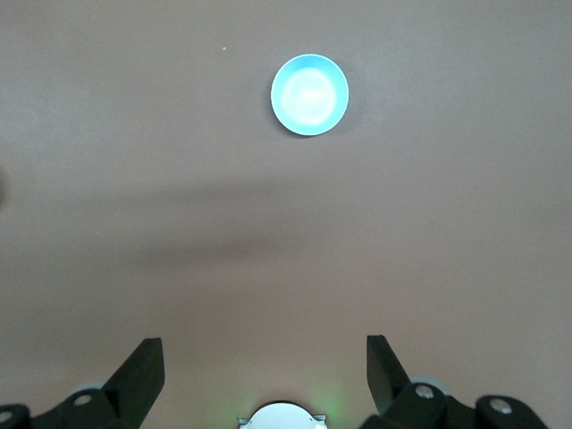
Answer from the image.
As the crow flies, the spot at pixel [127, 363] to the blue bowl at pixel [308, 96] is 516 mm.
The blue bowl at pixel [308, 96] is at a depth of 567 mm.
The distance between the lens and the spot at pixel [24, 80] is 570 mm.
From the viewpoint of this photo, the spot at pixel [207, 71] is 562 mm away.
